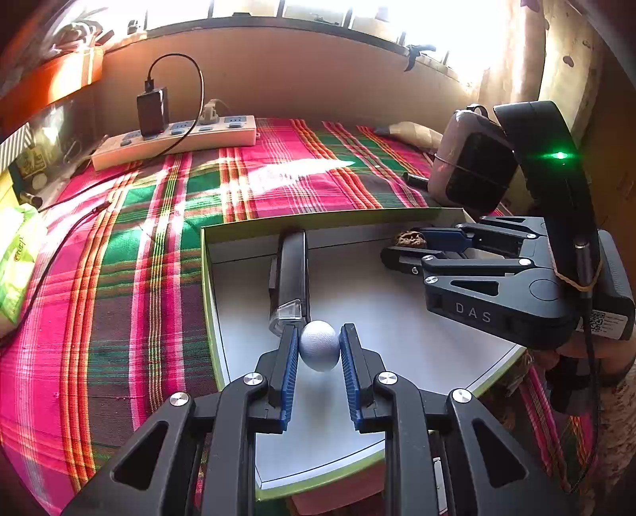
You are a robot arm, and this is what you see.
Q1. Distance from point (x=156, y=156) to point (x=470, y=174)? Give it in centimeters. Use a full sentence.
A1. The direct distance between point (x=470, y=174) and point (x=156, y=156) works out to 39.6 cm.

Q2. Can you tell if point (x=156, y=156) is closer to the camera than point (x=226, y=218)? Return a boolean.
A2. False

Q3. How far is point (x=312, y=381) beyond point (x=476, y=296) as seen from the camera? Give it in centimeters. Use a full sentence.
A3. Point (x=312, y=381) is farther from the camera than point (x=476, y=296) by 3.3 cm.

